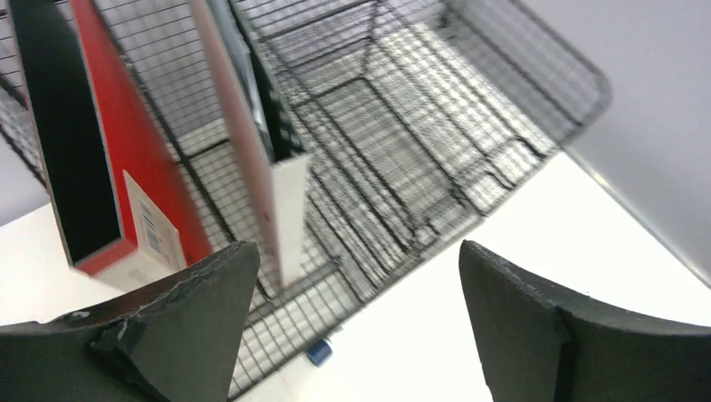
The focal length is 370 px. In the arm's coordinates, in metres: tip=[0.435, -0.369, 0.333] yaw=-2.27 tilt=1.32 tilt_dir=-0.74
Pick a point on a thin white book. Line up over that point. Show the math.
Thin white book: pixel (281, 201)
Where the gripper would land: (314, 331)
Gap right in the image ≈ -0.033 m
Gap up in the image ≈ 0.032 m
Image right, in the arm's axes = (cos(yaw), sin(yaw)) = (cos(-2.27), sin(-2.27)) = (-0.644, -0.765)
Image up, in the arm's axes = (-sin(yaw), cos(yaw)) = (0.765, -0.644)
Move = gap right × image right + gap up × image up = -0.033 × (-0.644, -0.765) + 0.032 × (0.765, -0.644) = (0.046, 0.005) m
Goal = tip + move = (0.435, -0.369) + (0.046, 0.005) = (0.481, -0.364) m
Length of the move = √(0.046² + 0.005²) = 0.046 m
Lined up to begin with (within 0.02 m)? 0.046 ≥ 0.02, so no
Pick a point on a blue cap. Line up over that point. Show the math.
Blue cap: pixel (319, 352)
Where the gripper would land: (314, 331)
Gap right in the image ≈ 0.005 m
Gap up in the image ≈ -0.023 m
Image right, in the arm's axes = (cos(yaw), sin(yaw)) = (cos(-2.27), sin(-2.27)) = (-0.644, -0.765)
Image up, in the arm's axes = (-sin(yaw), cos(yaw)) = (0.765, -0.644)
Move = gap right × image right + gap up × image up = 0.005 × (-0.644, -0.765) + (-0.023) × (0.765, -0.644) = (-0.021, 0.011) m
Goal = tip + move = (0.435, -0.369) + (-0.021, 0.011) = (0.414, -0.358) m
Length of the move = √((-0.021)² + 0.011²) = 0.024 m
Lined up to begin with (within 0.02 m)? 0.024 ≥ 0.02, so no
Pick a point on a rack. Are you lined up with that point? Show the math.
Rack: pixel (402, 151)
Where the gripper would land: (314, 331)
Gap right in the image ≈ 0.115 m
Gap up in the image ≈ 0.259 m
Image right, in the arm's axes = (cos(yaw), sin(yaw)) = (cos(-2.27), sin(-2.27)) = (-0.644, -0.765)
Image up, in the arm's axes = (-sin(yaw), cos(yaw)) = (0.765, -0.644)
Move = gap right × image right + gap up × image up = 0.115 × (-0.644, -0.765) + 0.259 × (0.765, -0.644) = (0.124, -0.255) m
Goal = tip + move = (0.435, -0.369) + (0.124, -0.255) = (0.559, -0.624) m
Length of the move = √(0.124² + (-0.255)²) = 0.284 m
Lined up (within 0.02 m)? 0.284 ≥ 0.02, so no
